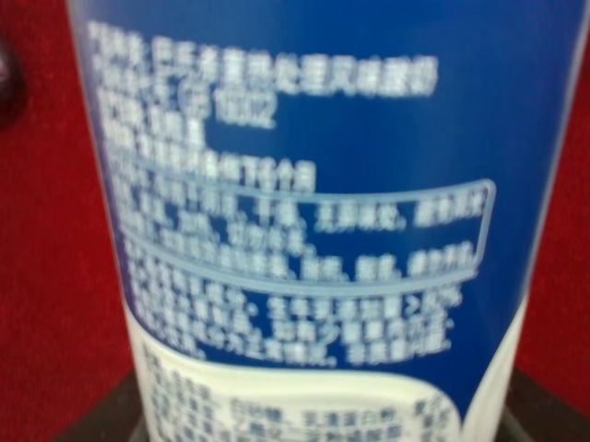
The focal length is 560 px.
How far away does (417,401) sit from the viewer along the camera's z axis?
0.212 feet

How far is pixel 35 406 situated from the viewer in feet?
1.187

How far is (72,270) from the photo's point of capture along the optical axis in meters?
0.368

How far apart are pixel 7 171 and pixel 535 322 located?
0.347 m

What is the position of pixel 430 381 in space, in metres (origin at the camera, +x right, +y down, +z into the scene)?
(0.015, 0.018, 0.065)

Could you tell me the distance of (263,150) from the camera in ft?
0.172

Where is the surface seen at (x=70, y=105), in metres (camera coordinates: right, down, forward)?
(-0.153, -0.079, 0.383)

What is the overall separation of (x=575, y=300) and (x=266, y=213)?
30.2 cm

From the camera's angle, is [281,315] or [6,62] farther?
[6,62]

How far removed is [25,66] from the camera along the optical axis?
393mm

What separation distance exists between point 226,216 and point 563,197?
0.996 feet

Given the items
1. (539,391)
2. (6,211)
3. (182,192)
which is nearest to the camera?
(182,192)

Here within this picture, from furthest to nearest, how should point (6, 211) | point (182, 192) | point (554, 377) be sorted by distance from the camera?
1. point (6, 211)
2. point (554, 377)
3. point (182, 192)

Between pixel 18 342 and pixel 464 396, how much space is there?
365 millimetres

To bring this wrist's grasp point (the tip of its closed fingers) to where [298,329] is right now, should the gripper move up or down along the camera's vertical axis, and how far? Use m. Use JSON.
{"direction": "up", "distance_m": 0.017}

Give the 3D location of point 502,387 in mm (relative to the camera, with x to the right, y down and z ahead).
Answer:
(28, 22, 76)

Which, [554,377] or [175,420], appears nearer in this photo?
[175,420]

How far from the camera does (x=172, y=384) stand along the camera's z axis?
2.63 inches

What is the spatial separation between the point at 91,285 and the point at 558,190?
0.945 ft

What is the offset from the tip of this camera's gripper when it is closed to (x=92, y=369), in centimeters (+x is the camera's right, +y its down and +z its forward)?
(-13.3, 6.5, 23.7)

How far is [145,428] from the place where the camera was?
7.6 centimetres

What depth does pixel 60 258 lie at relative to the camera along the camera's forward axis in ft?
1.215

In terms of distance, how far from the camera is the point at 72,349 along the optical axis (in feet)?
1.186

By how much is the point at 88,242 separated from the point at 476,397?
13.22 inches

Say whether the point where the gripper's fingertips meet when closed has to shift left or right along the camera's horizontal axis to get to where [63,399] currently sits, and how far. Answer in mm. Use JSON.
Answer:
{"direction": "left", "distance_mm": 152}

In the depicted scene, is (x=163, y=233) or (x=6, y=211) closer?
(x=163, y=233)

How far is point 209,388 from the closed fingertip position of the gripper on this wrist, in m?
0.059
